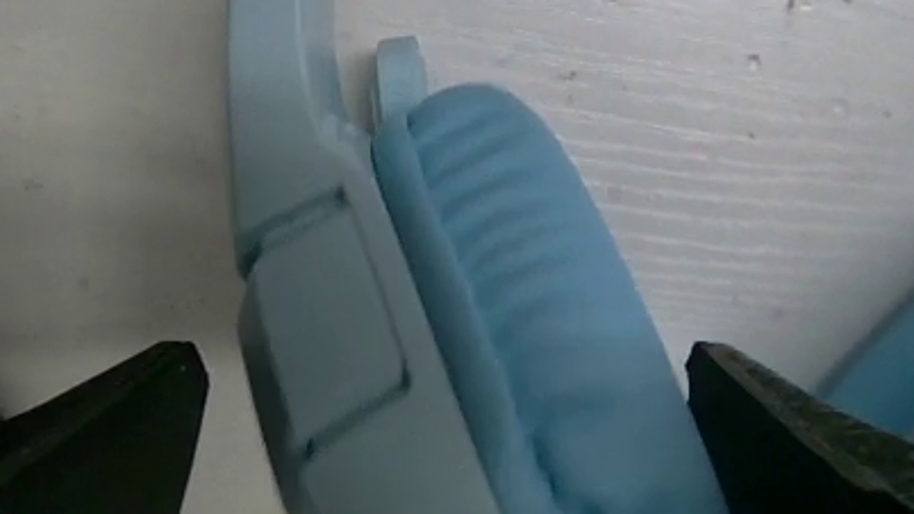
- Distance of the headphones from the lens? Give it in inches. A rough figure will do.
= 4
